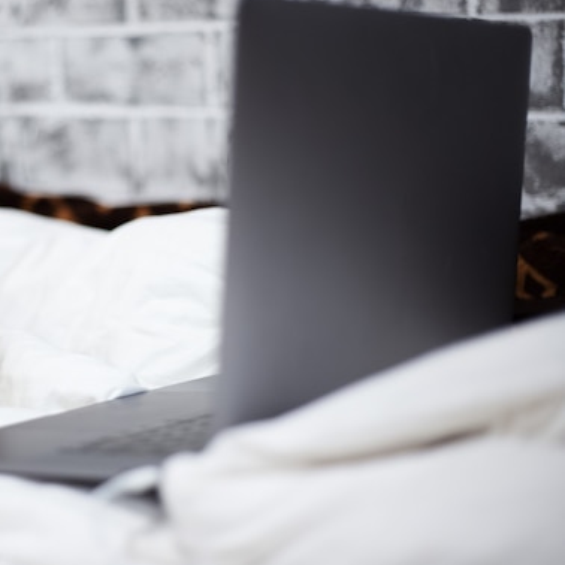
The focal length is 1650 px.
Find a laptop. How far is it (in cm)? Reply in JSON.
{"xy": [325, 229], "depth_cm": 90.4}
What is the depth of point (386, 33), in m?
0.955
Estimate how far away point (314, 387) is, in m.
0.915
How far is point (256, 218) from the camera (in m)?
0.864
